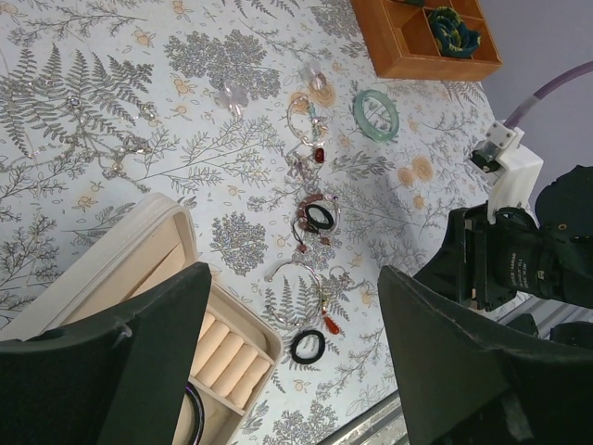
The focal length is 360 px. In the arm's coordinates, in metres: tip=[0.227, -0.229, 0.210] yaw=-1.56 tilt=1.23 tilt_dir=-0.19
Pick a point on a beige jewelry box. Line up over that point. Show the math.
Beige jewelry box: pixel (155, 226)
Going straight down, the gripper lands at: (181, 307)
Error right in the picture ≈ -0.045 m
Error up in the picture ≈ 0.034 m
Picture right, in the arm's axes = (cos(yaw), sin(yaw)) = (cos(-1.56), sin(-1.56)) = (0.011, -1.000)
Picture up, in the arm's axes = (-sin(yaw), cos(yaw)) = (1.000, 0.011)
Move = error right × picture right + error up × picture up = -0.045 × (0.011, -1.000) + 0.034 × (1.000, 0.011) = (0.034, 0.045) m
Goal = tip + move = (0.227, -0.229) + (0.034, 0.045) = (0.261, -0.184) m
Distance to move = √(0.034² + 0.045²) = 0.056 m
Lined up already (within 0.02 m)? 0.056 ≥ 0.02, so no
